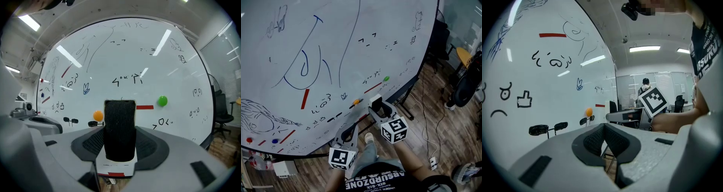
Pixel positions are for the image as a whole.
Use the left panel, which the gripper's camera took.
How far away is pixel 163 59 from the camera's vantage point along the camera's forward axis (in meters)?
0.169

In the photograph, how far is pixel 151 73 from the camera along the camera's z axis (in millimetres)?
165

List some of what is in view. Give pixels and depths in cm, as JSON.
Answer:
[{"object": "eraser", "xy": [119, 127], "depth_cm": 8.9}]

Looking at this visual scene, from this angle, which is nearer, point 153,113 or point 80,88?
point 153,113

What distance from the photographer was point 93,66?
0.598 ft

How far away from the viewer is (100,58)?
185mm

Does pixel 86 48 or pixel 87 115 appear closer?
pixel 87 115

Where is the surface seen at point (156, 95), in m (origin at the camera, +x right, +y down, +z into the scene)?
(0.103, -0.003, 0.156)

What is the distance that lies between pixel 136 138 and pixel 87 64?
26.3 cm

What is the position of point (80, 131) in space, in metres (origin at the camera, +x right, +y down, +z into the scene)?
(-0.056, 0.051, 0.067)

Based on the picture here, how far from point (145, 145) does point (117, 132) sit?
0.157 feet

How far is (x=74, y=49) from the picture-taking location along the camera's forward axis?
0.681ft

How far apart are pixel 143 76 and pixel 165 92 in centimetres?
8.2

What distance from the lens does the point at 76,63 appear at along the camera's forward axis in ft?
0.632

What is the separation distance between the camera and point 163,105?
0.145 meters

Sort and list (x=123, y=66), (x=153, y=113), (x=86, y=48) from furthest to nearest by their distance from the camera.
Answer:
(x=86, y=48)
(x=123, y=66)
(x=153, y=113)

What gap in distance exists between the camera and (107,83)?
17.0cm

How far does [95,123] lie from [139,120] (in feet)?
0.421
